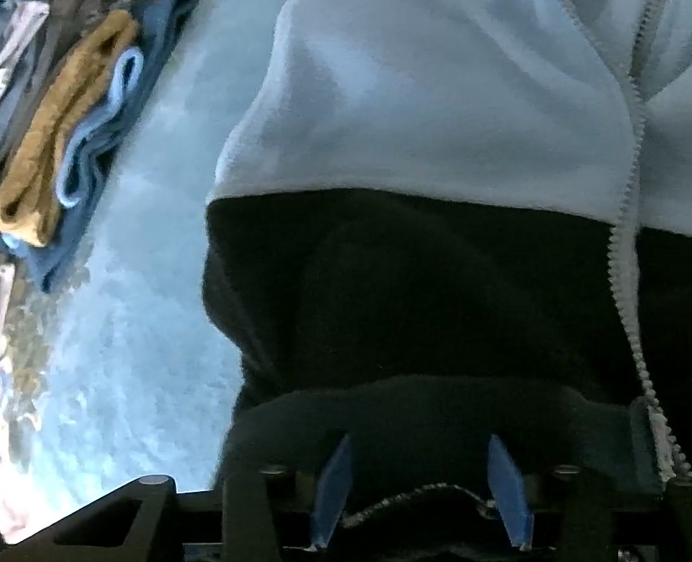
[INFO] true distance the point at (72, 87) to the jacket at (573, 133): 49 cm
[INFO] true distance the point at (327, 16) to the point at (97, 54): 38 cm
[INFO] true distance the point at (577, 11) to the point at (61, 358): 50 cm
[INFO] true distance the point at (302, 245) to the point at (264, 485): 11 cm
[INFO] measured depth of the jacket at (573, 133): 20 cm
[INFO] nearer to lens (the point at (72, 87) / the point at (577, 11)): the point at (577, 11)
